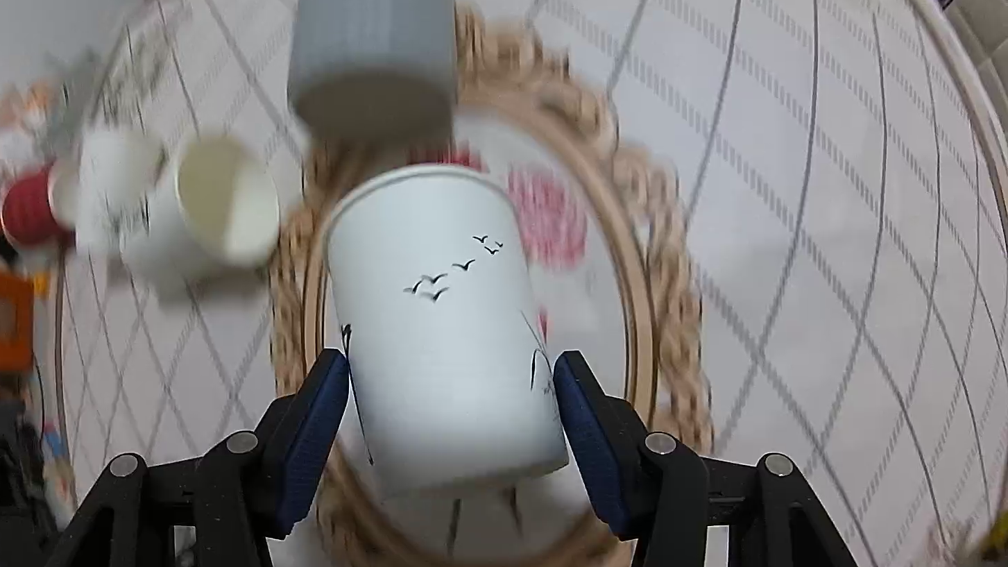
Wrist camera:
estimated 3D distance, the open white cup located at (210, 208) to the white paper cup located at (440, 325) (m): 0.16
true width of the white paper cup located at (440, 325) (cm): 5
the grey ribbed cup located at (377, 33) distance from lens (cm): 16
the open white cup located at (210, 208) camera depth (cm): 20
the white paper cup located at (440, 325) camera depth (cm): 10
